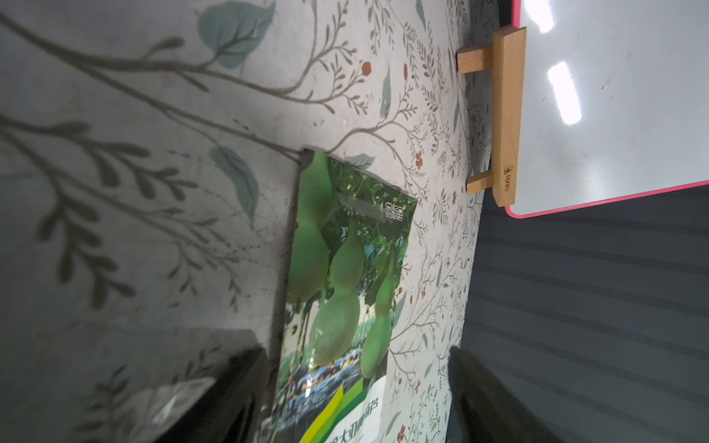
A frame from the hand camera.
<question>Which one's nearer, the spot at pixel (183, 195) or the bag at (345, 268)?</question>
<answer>the spot at pixel (183, 195)</answer>
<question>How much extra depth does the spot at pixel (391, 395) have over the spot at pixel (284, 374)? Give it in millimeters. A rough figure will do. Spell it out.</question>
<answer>one hundred six millimetres</answer>
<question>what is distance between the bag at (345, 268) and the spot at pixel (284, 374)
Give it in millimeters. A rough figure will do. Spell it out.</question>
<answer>fifty-three millimetres</answer>
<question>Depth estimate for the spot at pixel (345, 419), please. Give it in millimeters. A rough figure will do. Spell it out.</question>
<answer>one hundred fifty-three millimetres</answer>
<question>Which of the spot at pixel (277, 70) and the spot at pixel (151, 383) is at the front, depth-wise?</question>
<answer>the spot at pixel (151, 383)</answer>
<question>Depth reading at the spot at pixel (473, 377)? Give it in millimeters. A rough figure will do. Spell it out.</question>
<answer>seventy-eight millimetres</answer>
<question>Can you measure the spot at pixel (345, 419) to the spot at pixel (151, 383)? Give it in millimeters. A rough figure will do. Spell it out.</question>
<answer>one hundred twenty-two millimetres</answer>
